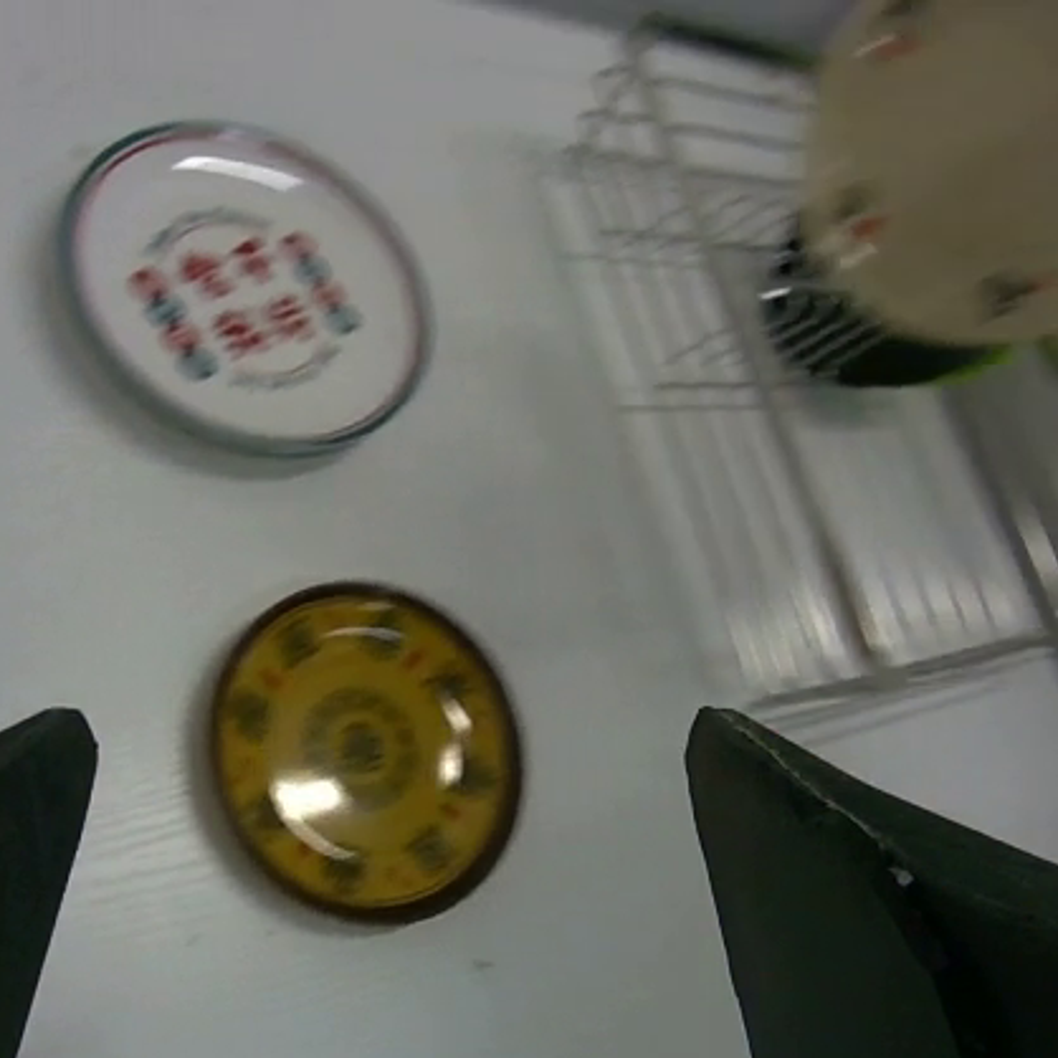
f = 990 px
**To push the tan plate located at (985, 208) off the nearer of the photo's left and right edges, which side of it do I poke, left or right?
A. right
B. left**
B

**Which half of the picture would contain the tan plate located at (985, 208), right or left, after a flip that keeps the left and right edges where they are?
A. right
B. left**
A

